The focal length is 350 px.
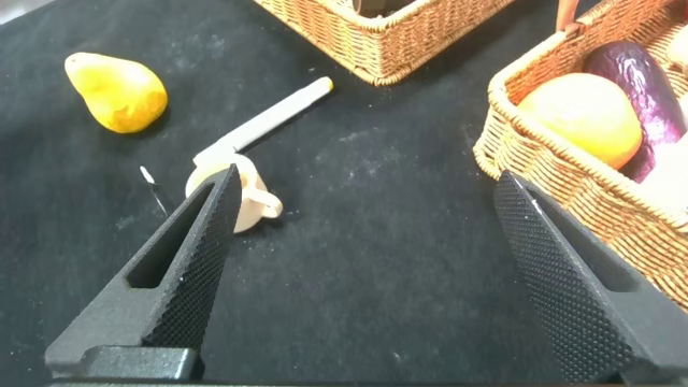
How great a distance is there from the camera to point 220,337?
241mm

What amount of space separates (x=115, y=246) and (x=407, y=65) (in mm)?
314

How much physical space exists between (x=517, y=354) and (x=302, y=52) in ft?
1.171

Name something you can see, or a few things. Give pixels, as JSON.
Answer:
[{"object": "cup", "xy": [246, 199]}]

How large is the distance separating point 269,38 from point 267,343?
351 millimetres

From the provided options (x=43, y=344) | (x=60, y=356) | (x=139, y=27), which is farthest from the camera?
(x=139, y=27)

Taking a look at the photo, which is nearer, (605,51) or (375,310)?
(375,310)

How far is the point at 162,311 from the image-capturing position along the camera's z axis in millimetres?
72

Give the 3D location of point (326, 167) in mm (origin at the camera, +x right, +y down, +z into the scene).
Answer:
(-14, -26, 305)

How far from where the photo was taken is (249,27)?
1.460 ft

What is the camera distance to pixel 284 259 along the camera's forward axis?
0.265 meters

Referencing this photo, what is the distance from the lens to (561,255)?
8.4cm

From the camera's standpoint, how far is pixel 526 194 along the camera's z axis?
0.340 feet

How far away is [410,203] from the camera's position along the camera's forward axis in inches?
10.76

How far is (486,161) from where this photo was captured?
0.900 ft

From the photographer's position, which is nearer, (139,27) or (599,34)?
(599,34)

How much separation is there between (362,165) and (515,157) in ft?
0.388

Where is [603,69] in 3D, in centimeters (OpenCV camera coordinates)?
(19.7, -9.6, 26.0)
